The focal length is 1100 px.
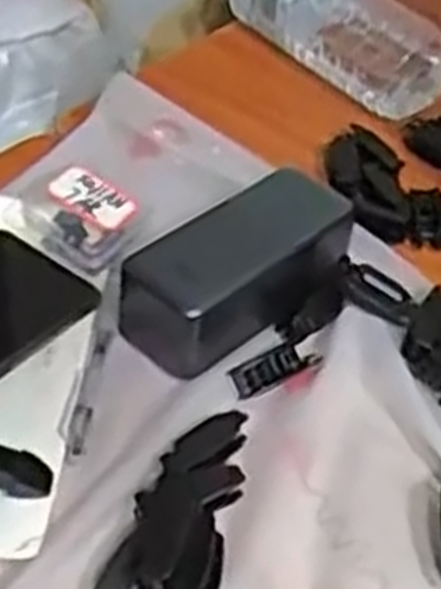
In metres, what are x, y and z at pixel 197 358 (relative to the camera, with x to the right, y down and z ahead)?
(-0.011, 0.032, 0.551)

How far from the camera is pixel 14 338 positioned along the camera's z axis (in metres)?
0.54

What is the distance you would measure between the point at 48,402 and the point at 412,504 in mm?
176

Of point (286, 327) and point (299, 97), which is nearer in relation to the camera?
point (286, 327)

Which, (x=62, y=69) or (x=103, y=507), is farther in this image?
(x=62, y=69)

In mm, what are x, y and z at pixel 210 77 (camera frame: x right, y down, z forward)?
(-7, -147, 743)

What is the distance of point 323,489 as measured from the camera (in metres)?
0.51

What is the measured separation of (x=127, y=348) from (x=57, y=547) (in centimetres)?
12.5

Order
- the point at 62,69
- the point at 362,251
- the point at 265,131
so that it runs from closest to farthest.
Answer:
the point at 362,251
the point at 265,131
the point at 62,69

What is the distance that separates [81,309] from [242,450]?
0.12 m

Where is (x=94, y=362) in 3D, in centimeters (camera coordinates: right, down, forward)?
(-6.2, 3.3, 55.0)

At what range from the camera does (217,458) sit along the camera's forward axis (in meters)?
0.50

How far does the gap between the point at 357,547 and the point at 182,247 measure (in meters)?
0.17

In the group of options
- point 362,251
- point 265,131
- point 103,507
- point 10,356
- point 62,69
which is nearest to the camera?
point 103,507

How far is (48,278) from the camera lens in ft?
1.88

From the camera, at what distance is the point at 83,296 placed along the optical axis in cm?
57.2

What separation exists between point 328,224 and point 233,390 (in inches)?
4.10

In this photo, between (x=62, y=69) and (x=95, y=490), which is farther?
(x=62, y=69)

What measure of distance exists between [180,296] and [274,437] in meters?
0.08

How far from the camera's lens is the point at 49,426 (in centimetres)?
51.4

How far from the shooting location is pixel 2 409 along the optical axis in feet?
1.70

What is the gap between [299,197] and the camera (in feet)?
1.89

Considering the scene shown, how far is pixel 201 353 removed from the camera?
0.55m
